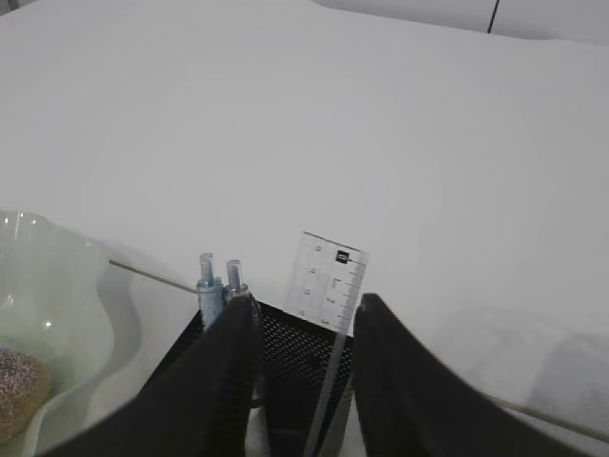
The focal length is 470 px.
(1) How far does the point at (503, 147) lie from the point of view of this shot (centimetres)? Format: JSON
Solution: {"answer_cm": 47.4}
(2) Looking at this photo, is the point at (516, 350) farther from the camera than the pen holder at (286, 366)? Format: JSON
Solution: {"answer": true}
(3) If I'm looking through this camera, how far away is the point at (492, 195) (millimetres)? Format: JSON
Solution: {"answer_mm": 420}
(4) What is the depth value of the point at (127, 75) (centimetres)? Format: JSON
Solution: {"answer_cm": 57.9}
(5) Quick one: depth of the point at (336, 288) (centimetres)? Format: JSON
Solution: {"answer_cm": 18.9}
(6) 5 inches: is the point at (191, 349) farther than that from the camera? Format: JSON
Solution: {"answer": false}
